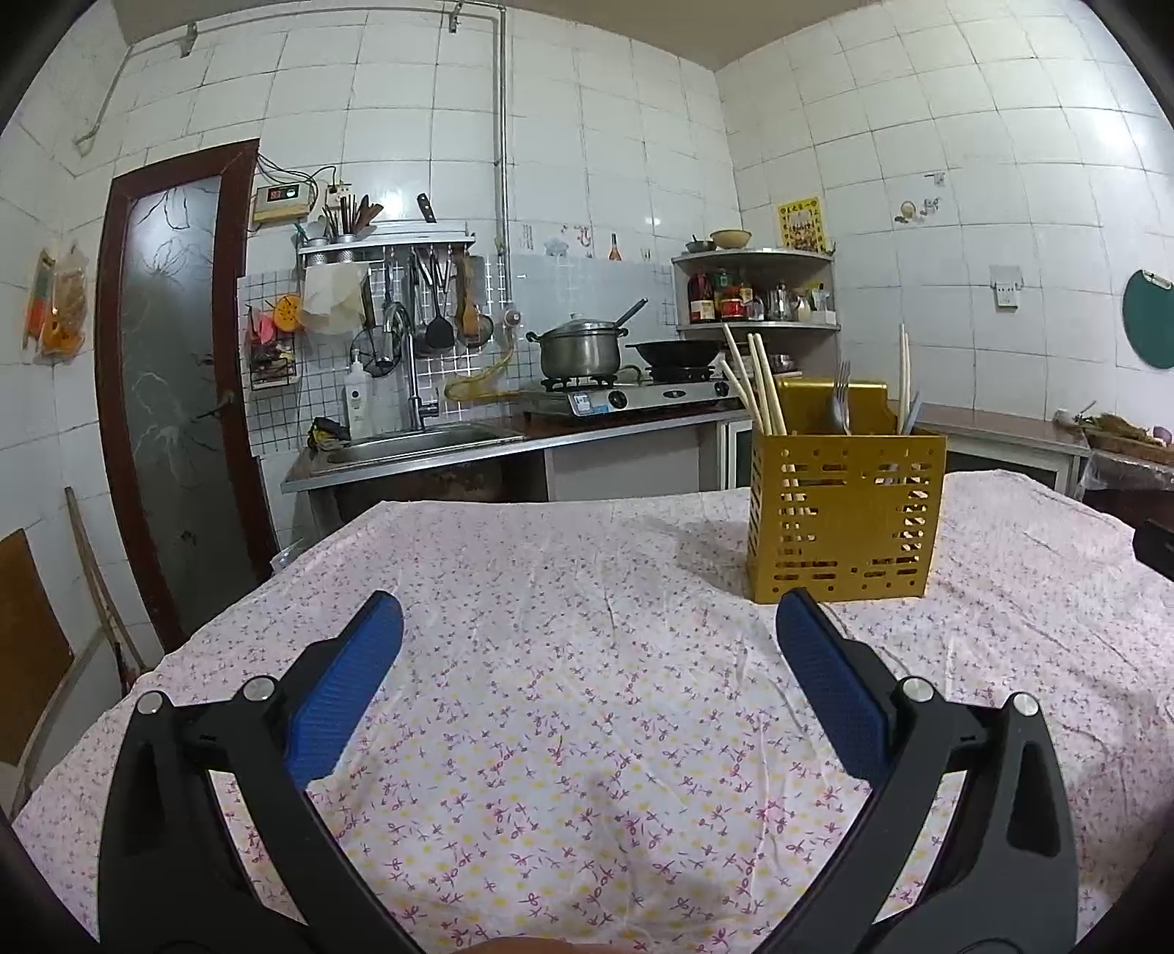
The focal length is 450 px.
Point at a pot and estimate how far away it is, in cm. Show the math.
Location: (577, 349)
Edge pixels: (586, 319), (603, 376)
Size in pixels = sqrt((603 - 586)**2 + (376 - 319)**2) = 59 px
True size ~ 17.7 cm
Depth = focal length * true size / size in pixels = 450 * 17.7 / 59 = 135.0 cm
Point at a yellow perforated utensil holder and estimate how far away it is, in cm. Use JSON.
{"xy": [841, 511], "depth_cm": 29.0}
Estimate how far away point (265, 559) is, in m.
1.26
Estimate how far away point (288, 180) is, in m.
1.05
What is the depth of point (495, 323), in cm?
152.2
